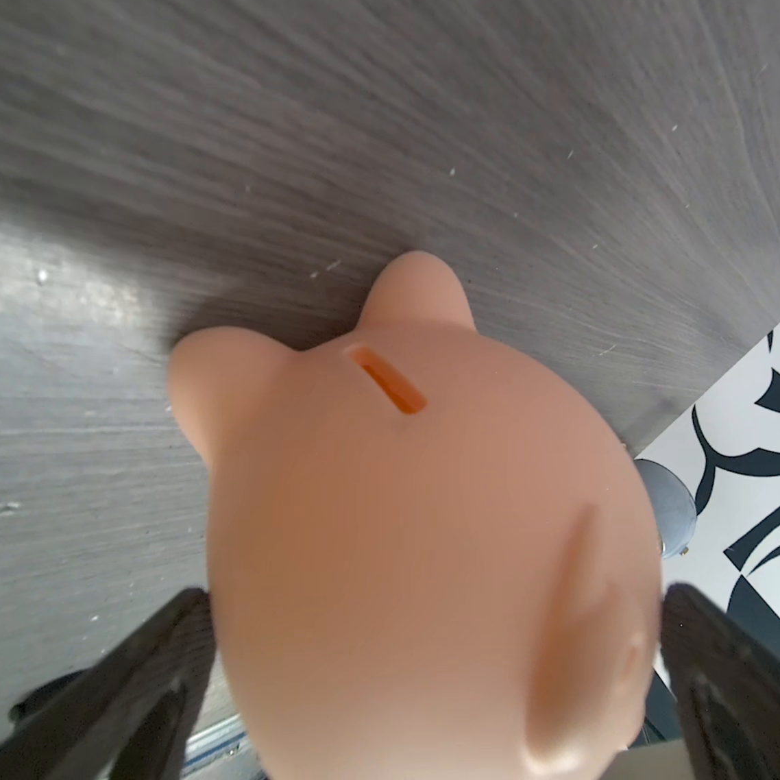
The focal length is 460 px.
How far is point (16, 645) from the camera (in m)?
0.161
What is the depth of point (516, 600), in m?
0.075
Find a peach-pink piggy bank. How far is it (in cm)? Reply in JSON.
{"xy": [435, 547], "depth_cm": 7.5}
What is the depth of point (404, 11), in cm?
9.0
